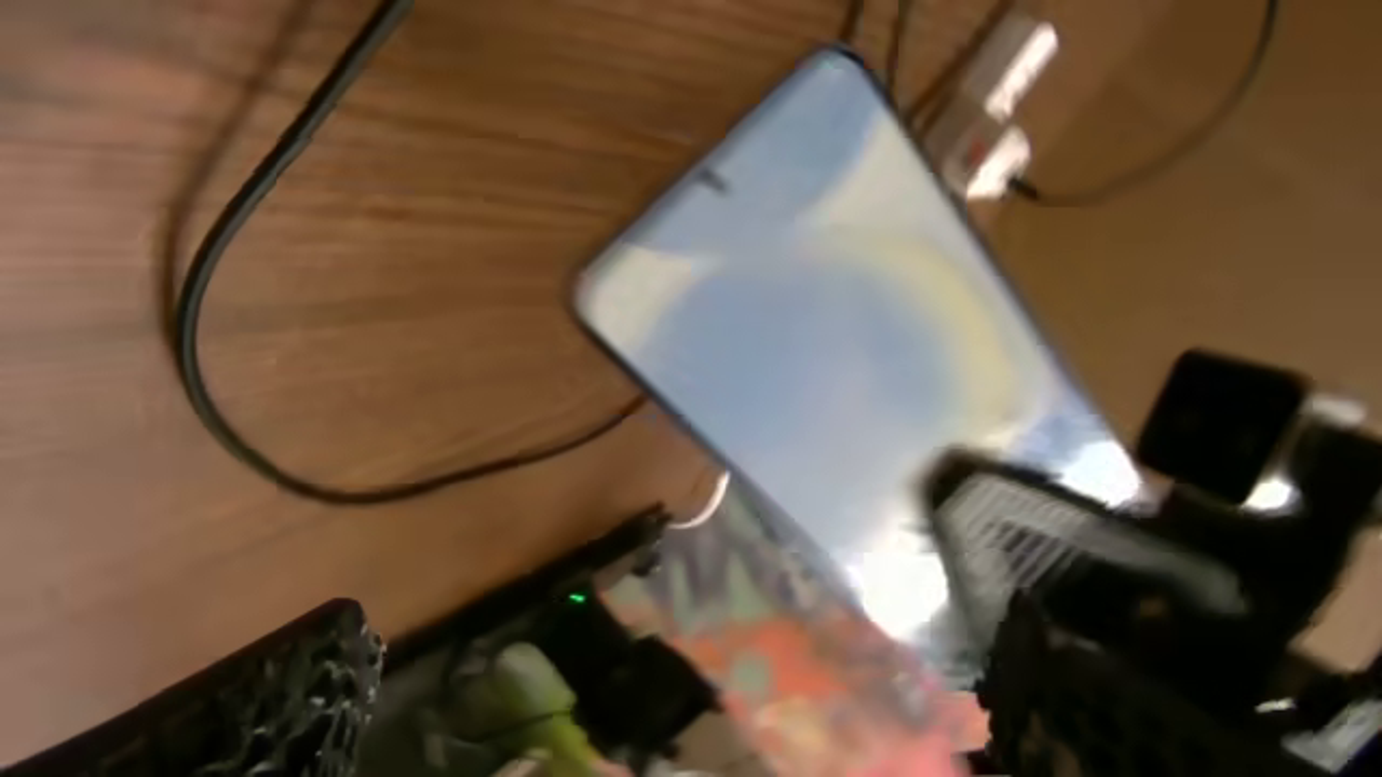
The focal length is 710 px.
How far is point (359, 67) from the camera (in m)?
0.165
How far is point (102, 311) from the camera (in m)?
0.171
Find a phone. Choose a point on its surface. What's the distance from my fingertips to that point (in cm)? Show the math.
Where the fingertips would meet: pixel (685, 638), depth ≈ 9.5 cm
Phone: pixel (800, 301), depth ≈ 14.1 cm
Ahead = object depth − fingertip depth = 14.1 − 9.5 = 4.6 cm
Right of the fingertips ≈ 2.2 cm
Down from the fingertips ≈ -5.1 cm
Straight-line distance = √(ahead² + right² + down²) = √(4.6² + 2.2² + (-5.1)²) = 7.2 cm
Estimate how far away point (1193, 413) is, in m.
0.203
